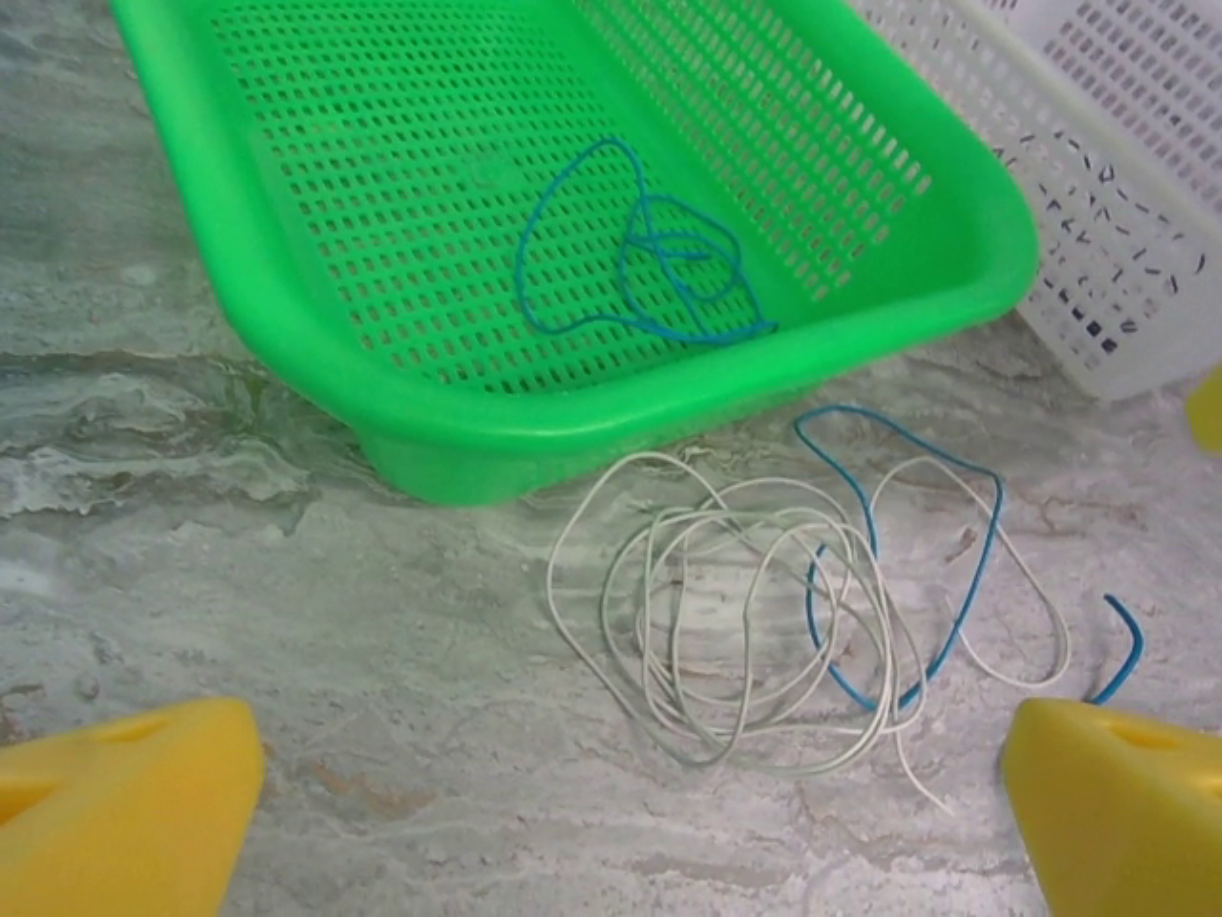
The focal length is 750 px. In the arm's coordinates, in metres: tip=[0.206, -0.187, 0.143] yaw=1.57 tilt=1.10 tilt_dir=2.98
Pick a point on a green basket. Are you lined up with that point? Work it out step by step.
Green basket: at (611, 409)
Spot straight below the gripper: (486, 873)
Error right in the image ≈ 0.005 m
Error up in the image ≈ 0.078 m
Image right, in the arm's axes = (cos(yaw), sin(yaw)) = (cos(1.57), sin(1.57)) = (0.001, 1.000)
Image up, in the arm's axes = (-sin(yaw), cos(yaw)) = (-1.000, 0.001)
Move = error right * image right + error up * image up = 0.005 * (0.001, 1.000) + 0.078 * (-1.000, 0.001) = (-0.078, 0.005) m
New position = tip + move = (0.206, -0.187) + (-0.078, 0.005) = (0.128, -0.182) m
Length of the move = sqrt((-0.078)^2 + 0.005^2) = 0.078 m
Lined up (within 0.02 m)? 0.078 >= 0.02, so no
